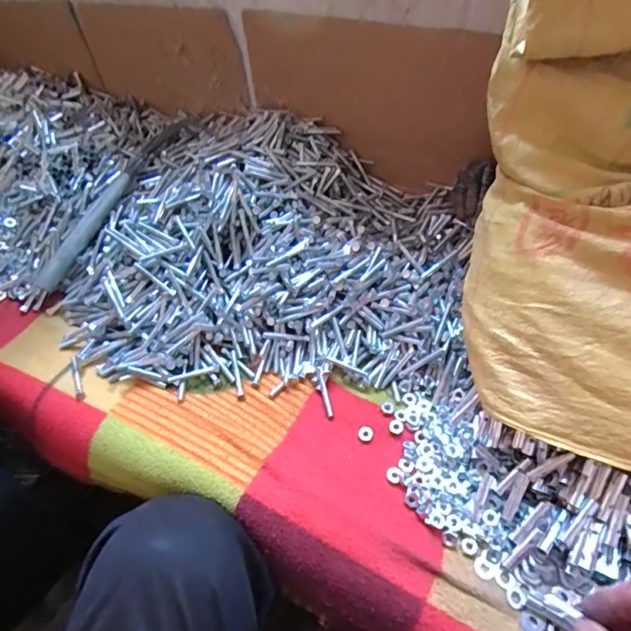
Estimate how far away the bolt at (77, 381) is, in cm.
52.0
